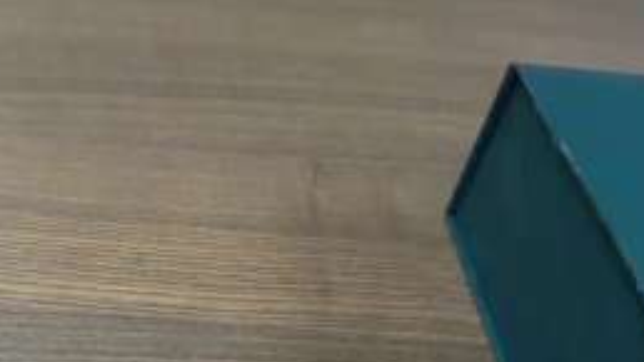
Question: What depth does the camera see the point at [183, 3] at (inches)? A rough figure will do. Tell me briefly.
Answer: It's about 19 inches away.

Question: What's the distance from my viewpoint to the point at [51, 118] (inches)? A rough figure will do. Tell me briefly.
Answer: Estimated at 14 inches.

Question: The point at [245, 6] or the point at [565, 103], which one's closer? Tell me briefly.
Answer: That would be the point at [565, 103].

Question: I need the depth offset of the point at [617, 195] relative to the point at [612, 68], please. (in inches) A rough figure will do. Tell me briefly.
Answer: Estimated -10 inches.

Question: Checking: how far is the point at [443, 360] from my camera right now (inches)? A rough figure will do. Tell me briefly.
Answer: The camera is 12 inches from the point at [443, 360].

